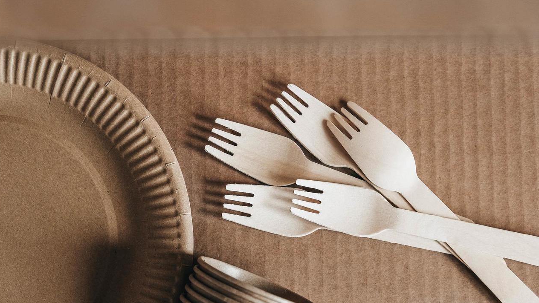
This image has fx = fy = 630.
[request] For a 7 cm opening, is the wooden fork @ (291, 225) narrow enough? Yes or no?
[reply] yes
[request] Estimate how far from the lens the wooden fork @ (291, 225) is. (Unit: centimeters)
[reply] 37.9
